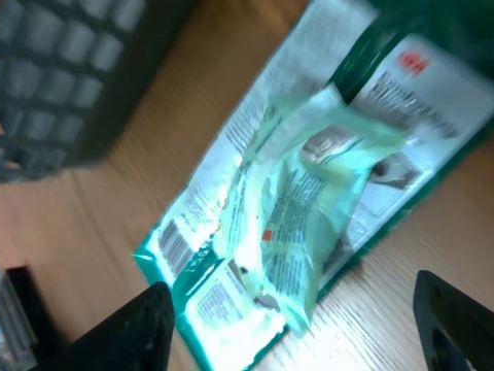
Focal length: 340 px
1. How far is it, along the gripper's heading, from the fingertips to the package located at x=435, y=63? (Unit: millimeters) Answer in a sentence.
The along-axis distance from the fingertips to the package located at x=435, y=63 works out to 113 millimeters.
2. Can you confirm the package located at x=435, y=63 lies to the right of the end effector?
yep
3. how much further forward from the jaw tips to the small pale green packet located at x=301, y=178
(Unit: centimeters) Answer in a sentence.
For the fingertips to be even with the small pale green packet located at x=301, y=178, the arm must advance 8.4 centimeters.
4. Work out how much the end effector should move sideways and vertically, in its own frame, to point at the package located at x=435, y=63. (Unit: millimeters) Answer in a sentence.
The in-plane displacement from the gripper axis to the package located at x=435, y=63 amounts to 78 millimeters to the right and 56 millimeters up.
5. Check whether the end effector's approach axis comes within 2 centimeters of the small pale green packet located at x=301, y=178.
yep
